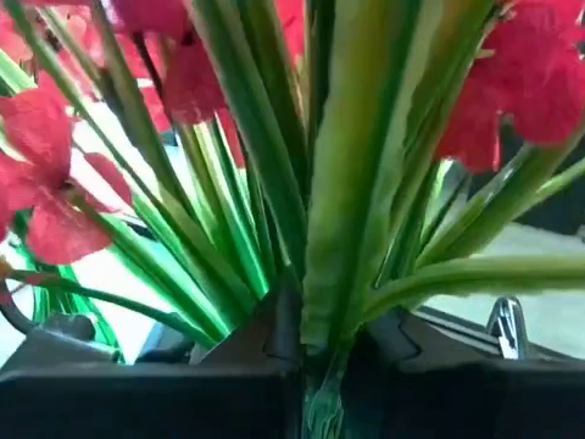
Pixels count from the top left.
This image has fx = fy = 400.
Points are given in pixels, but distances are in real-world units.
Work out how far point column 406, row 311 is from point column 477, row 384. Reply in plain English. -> The real-world distance between point column 406, row 311 and point column 477, row 384 is approximately 39 millimeters.
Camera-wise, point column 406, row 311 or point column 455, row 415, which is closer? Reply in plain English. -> Of point column 406, row 311 and point column 455, row 415, nearest the camera position is point column 455, row 415.
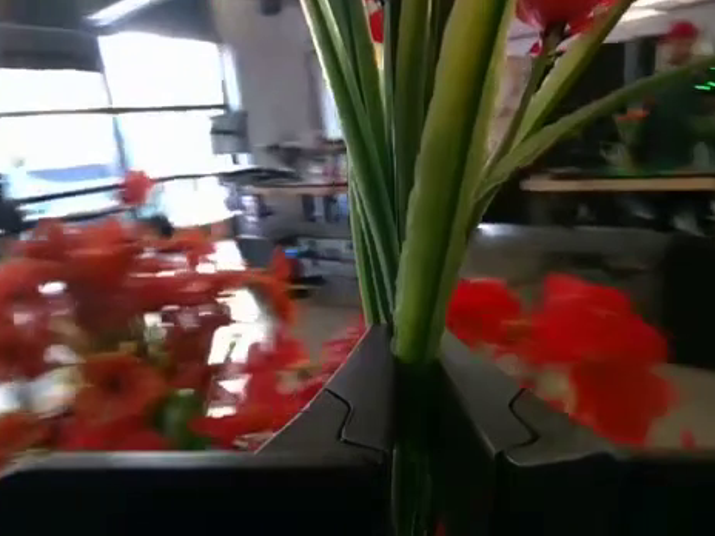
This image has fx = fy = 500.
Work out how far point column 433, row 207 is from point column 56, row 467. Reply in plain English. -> The real-world distance between point column 433, row 207 and point column 56, row 467 is approximately 66 millimeters.
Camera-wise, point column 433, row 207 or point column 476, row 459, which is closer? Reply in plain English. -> Of point column 433, row 207 and point column 476, row 459, nearest the camera position is point column 476, row 459.
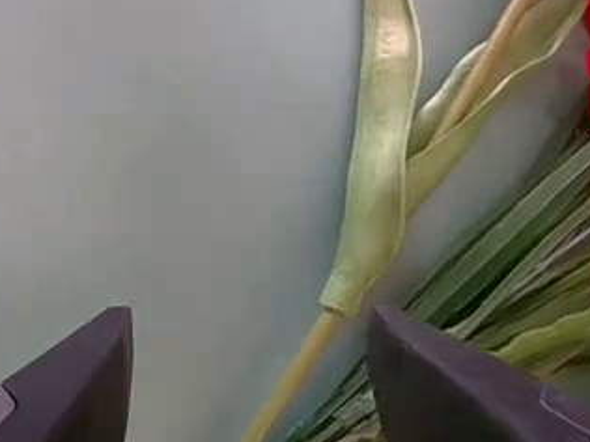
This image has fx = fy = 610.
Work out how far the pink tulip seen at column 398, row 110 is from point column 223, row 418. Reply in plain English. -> The real-world distance between the pink tulip seen at column 398, row 110 and point column 223, row 418 is approximately 91 millimeters.
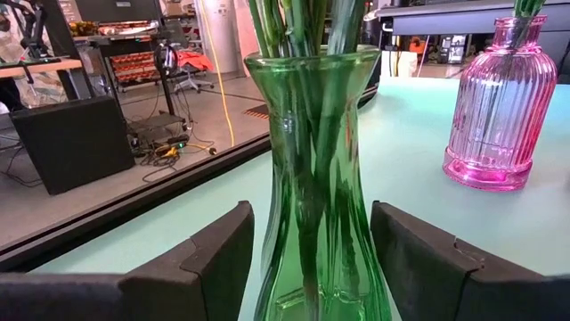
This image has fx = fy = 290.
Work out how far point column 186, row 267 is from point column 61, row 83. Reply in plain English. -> The real-world distance between point column 186, row 267 and point column 61, row 83 is approximately 2996 millimeters.
